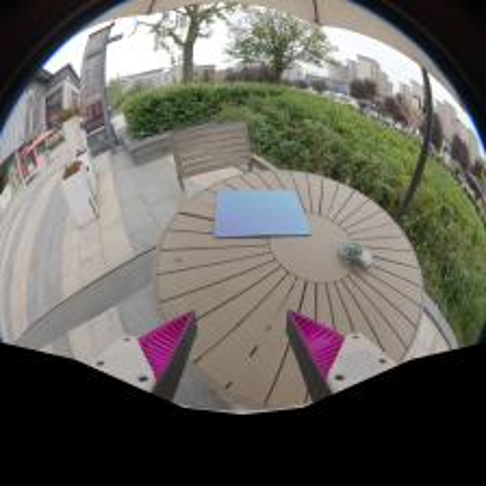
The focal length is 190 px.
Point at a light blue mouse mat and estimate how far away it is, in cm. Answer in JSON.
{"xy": [263, 211], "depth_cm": 55.6}
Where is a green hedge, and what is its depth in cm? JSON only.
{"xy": [326, 131], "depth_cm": 170.6}
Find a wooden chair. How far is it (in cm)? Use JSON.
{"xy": [211, 152], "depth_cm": 103.5}
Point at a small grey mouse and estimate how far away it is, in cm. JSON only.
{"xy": [356, 257], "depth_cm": 41.2}
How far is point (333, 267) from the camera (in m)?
0.426
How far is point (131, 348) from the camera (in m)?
0.082
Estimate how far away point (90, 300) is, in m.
1.071
